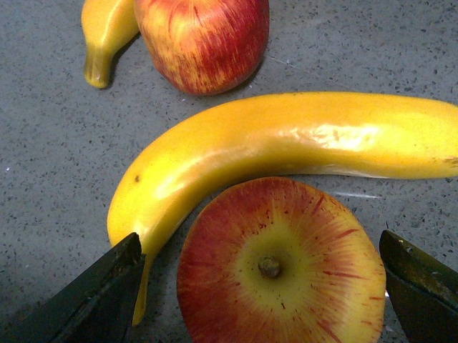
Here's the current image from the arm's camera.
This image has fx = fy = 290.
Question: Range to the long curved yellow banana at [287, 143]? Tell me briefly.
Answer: About 0.13m.

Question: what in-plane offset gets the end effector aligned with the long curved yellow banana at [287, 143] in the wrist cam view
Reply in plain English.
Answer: 0.02m to the right and 0.02m up to line up with the long curved yellow banana at [287, 143].

